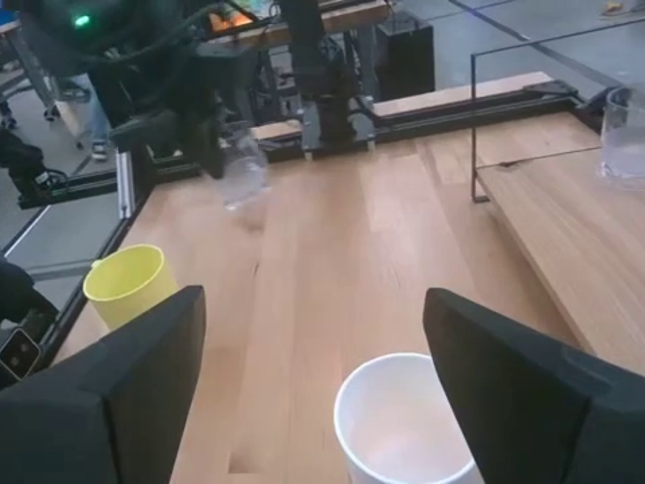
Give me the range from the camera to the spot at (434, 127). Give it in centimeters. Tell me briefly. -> Relative to the camera, the spot at (434, 127) sits at a depth of 73.5 cm.
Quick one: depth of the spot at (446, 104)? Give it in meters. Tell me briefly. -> The distance between the lens and the spot at (446, 104) is 0.782 m.
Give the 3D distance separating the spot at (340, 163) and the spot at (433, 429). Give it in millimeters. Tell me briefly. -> distance from the spot at (340, 163) to the spot at (433, 429) is roughly 494 mm
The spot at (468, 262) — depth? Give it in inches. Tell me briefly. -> The camera sees the spot at (468, 262) at a depth of 19.0 in.
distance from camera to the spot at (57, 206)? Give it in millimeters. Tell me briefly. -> From where the picture was taken, the spot at (57, 206) is about 804 mm away.
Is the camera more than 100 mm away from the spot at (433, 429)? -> Yep
